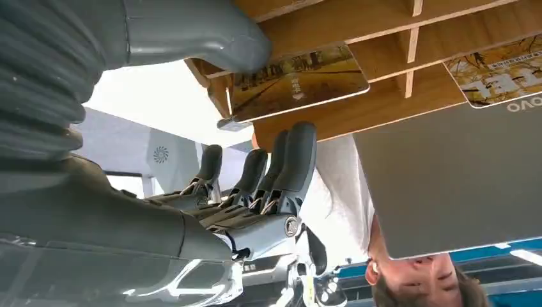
Where in the image do you see a card, and how far from the camera (in cm)? (297,79), 12.8 cm
From where this photo was taken, how far away is the laptop at pixel (447,185)? 27.9 cm
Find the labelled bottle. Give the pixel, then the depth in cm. I can't find the labelled bottle in this picture.
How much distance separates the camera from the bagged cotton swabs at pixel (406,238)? I don't see any bagged cotton swabs in this image.
